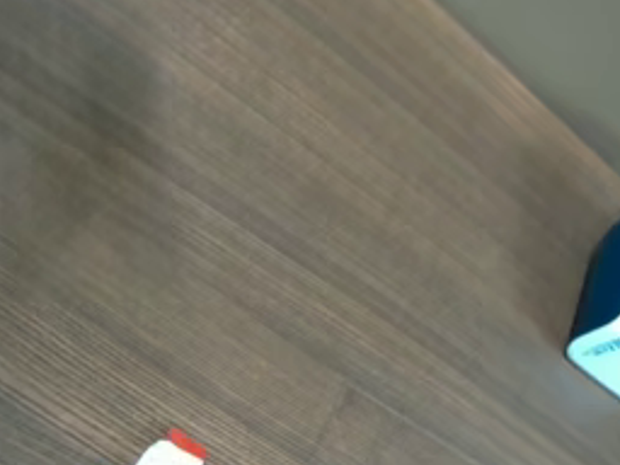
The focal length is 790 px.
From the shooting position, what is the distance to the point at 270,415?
0.396 m

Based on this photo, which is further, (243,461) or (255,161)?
(255,161)

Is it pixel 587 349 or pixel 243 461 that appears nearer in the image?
pixel 243 461

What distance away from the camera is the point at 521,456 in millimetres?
472

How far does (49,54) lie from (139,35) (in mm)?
51

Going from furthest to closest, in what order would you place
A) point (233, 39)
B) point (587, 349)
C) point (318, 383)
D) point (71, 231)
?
point (587, 349)
point (233, 39)
point (318, 383)
point (71, 231)

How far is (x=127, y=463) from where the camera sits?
35.3 centimetres

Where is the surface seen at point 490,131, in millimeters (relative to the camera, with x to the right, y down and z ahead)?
(125, -69, 546)

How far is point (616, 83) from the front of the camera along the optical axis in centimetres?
55.7

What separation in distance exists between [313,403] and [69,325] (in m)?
0.131

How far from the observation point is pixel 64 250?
369mm

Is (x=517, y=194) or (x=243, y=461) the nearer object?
(x=243, y=461)

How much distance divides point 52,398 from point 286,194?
169 mm

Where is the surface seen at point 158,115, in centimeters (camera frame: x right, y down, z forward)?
(-7.9, -6.1, 41.8)

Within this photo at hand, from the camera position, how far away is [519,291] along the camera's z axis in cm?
51.4

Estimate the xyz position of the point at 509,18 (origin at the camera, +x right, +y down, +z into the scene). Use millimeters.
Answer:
(139, -149, 553)

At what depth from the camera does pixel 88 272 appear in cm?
37.2

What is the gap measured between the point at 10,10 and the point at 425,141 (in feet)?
0.837

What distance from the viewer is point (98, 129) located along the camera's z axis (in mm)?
397

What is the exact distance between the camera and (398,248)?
0.472 m

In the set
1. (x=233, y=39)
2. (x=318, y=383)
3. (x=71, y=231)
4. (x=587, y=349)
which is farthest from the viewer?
(x=587, y=349)

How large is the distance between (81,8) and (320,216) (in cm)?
16.8

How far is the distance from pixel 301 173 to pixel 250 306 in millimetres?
88
